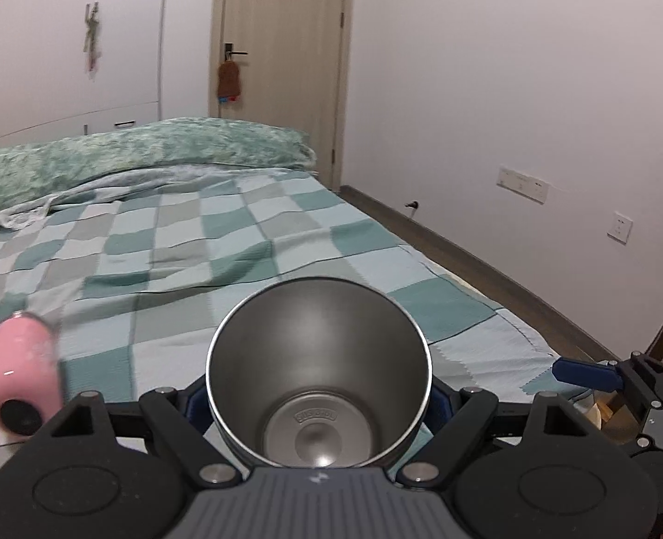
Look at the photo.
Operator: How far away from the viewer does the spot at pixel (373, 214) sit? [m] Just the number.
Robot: 2.17
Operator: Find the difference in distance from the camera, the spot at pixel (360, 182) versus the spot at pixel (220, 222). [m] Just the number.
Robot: 1.66
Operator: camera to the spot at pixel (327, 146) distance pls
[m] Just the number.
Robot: 2.30
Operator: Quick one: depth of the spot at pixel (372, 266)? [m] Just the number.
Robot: 0.48
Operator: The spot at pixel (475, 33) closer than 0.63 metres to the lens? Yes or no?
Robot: No.
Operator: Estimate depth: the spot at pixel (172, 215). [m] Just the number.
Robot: 0.67
